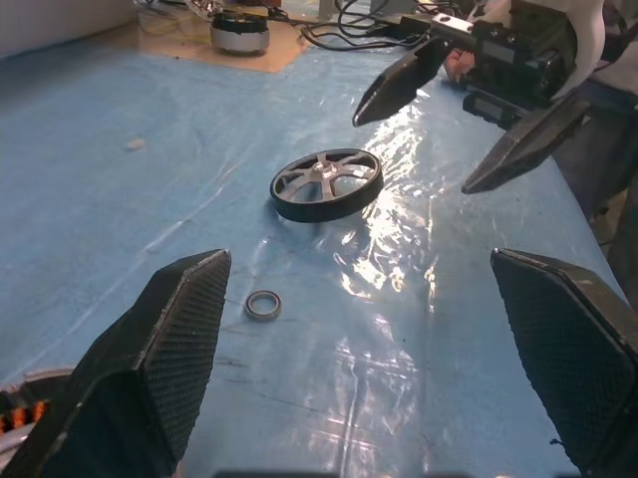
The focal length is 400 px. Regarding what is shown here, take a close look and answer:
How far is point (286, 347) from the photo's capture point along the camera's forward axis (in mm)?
196

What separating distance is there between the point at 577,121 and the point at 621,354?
17.0 centimetres

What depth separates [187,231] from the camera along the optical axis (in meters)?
0.261

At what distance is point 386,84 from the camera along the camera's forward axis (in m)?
0.215

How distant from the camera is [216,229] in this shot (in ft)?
0.866

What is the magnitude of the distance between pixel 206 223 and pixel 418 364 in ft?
0.536

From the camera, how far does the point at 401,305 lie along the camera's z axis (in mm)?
223

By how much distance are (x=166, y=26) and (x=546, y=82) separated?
652 millimetres

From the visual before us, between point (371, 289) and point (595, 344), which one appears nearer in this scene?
point (595, 344)

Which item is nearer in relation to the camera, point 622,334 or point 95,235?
point 622,334

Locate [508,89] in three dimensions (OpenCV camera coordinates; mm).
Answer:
(101, -81, 209)

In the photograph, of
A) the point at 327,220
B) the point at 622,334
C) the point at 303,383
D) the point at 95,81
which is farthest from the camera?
the point at 95,81

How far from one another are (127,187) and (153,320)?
26.2 cm

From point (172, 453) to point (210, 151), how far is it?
0.311 m

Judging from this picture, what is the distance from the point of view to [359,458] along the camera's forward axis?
0.517 ft

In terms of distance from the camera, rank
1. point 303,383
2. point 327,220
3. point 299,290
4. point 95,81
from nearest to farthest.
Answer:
point 303,383, point 299,290, point 327,220, point 95,81

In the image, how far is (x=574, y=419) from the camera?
70 millimetres

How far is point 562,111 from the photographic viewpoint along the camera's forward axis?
7.52 inches

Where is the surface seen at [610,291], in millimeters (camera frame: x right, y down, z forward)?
(54, 10, 72)

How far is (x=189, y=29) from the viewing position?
2.231 feet

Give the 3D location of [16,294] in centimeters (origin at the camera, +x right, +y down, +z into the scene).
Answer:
(-16.4, 3.0, 20.8)

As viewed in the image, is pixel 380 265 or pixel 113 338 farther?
pixel 380 265

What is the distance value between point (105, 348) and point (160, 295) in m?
0.013
